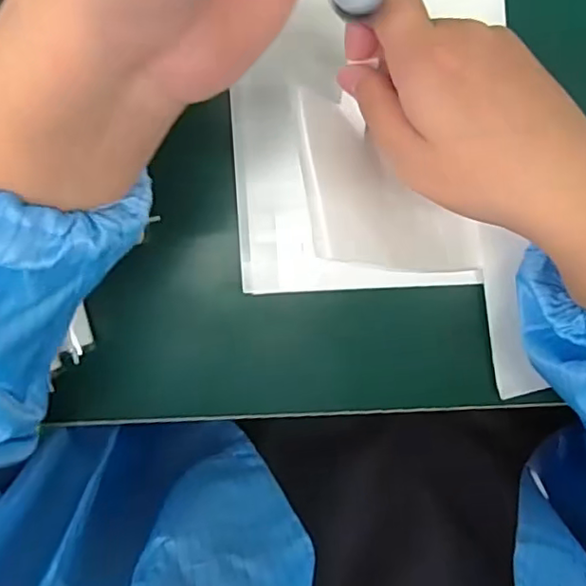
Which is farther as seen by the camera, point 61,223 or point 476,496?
point 476,496

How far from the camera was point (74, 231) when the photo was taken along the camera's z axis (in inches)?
8.68

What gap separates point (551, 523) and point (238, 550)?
0.157 metres

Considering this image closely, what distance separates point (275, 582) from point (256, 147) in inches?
8.62

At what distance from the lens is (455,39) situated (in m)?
0.233

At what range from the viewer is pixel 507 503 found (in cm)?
30.8

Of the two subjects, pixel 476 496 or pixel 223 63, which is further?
pixel 476 496

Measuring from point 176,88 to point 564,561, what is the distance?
0.848 feet

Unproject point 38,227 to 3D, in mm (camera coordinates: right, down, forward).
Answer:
(-80, -23, 213)

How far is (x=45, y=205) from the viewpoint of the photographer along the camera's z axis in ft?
0.711

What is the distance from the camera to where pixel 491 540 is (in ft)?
0.910

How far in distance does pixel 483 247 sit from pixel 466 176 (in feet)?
0.293

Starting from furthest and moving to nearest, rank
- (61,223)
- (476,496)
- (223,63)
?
(476,496) → (61,223) → (223,63)

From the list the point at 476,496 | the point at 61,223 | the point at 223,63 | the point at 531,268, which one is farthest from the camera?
the point at 476,496

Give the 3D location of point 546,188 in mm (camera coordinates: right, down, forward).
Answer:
(104, -43, 220)

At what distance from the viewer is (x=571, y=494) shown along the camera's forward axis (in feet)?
1.175

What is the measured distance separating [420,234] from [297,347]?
0.113 meters

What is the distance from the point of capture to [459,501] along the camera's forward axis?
0.318 m

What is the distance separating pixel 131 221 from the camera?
238 mm

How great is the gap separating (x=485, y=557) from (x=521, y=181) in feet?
0.568

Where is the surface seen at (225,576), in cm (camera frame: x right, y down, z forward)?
(-2.3, 11.4, 25.7)

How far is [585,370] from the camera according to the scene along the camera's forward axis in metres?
0.252
